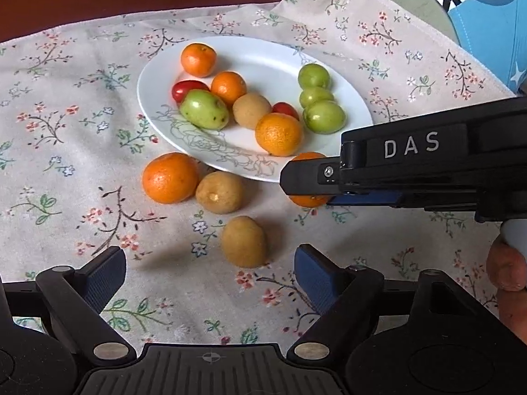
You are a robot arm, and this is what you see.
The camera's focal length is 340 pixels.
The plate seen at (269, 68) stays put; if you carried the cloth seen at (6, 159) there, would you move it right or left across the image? right
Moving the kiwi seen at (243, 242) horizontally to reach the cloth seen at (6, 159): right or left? left
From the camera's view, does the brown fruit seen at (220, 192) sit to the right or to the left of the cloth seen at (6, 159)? right
